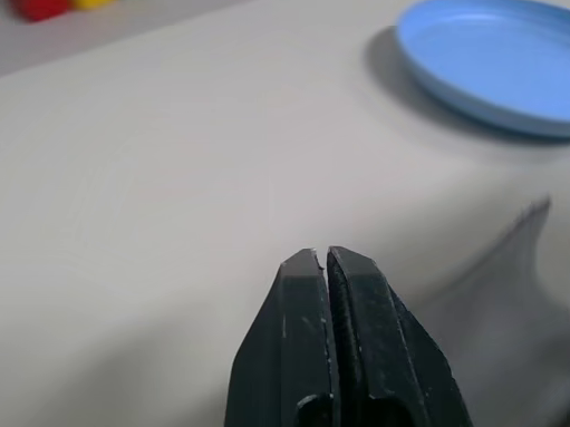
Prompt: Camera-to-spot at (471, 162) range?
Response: roughly 266 mm

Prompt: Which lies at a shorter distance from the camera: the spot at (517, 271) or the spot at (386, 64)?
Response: the spot at (517, 271)

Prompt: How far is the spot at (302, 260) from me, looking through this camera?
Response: roughly 87 mm

